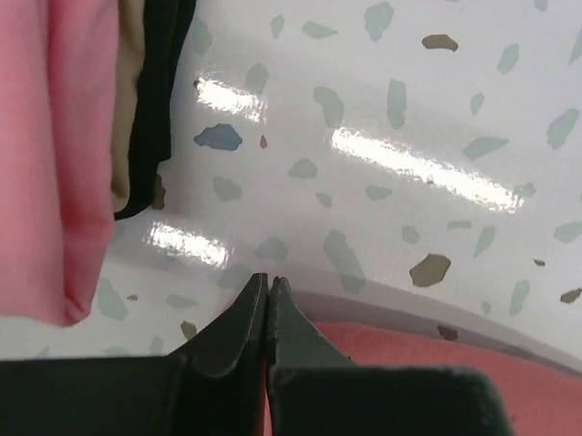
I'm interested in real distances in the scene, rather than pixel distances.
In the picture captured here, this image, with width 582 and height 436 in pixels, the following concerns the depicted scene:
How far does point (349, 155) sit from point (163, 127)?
77 mm

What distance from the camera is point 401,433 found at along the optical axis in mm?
30

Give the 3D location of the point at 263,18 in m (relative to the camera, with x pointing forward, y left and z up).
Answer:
(0.147, 0.011, 0.079)

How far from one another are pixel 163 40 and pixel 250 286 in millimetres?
94

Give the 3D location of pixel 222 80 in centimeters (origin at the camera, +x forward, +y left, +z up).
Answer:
(15.3, 2.8, 5.6)

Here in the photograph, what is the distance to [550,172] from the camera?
0.158 m

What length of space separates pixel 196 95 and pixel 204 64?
0.013m

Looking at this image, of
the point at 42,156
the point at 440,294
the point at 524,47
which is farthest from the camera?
the point at 440,294

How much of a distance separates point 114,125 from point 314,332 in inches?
3.91

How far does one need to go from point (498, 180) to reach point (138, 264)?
0.164 meters

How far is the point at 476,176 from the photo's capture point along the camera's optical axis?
159mm

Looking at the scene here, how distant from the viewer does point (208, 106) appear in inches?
6.10

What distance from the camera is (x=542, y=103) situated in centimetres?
15.2

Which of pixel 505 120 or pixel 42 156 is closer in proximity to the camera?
pixel 42 156

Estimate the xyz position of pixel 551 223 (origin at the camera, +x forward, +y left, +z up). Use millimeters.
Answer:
(162, -115, -3)

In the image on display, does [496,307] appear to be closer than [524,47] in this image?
No

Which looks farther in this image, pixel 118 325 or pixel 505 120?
pixel 118 325

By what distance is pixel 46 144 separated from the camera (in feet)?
0.301

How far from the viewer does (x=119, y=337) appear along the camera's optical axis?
179 mm

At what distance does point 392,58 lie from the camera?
149mm

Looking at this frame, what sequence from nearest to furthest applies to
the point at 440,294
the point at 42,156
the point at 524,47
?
1. the point at 42,156
2. the point at 524,47
3. the point at 440,294

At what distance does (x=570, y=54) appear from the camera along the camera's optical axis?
147 mm

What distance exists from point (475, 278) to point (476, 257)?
0.033ft
